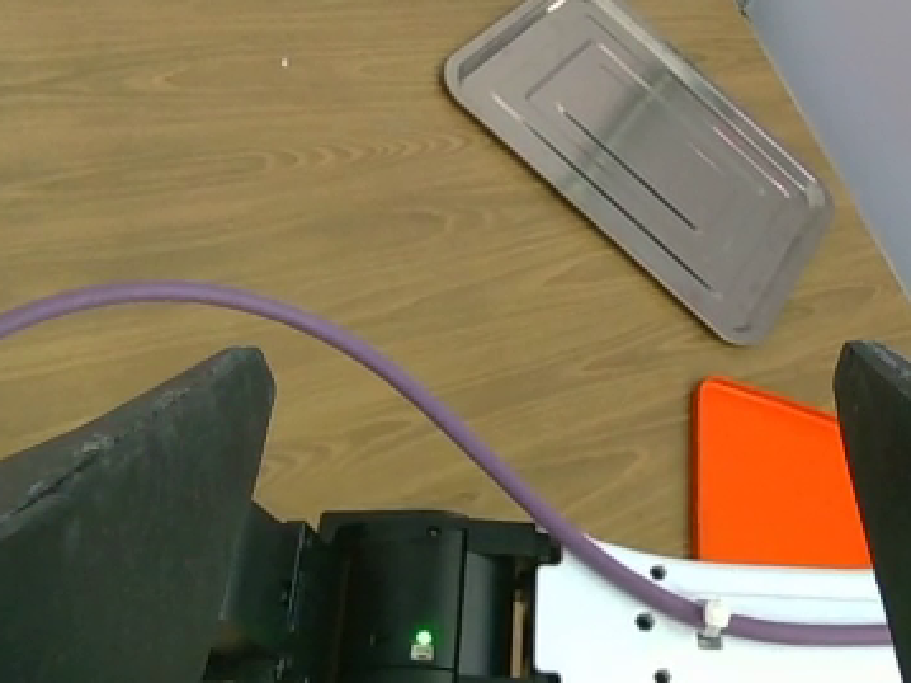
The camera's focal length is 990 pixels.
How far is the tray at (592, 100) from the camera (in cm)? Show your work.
Physical size ~ 34.7 cm
Edge pixels: (502, 19), (796, 281)
Apparent size = sqrt((796 - 502)**2 + (281 - 19)**2) = 394 px
Distance = focal length * physical size / apparent size = 990 * 34.7 / 394 = 87.2 cm
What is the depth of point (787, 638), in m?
0.327
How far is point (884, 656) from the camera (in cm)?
33.3
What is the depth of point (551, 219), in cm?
78.8
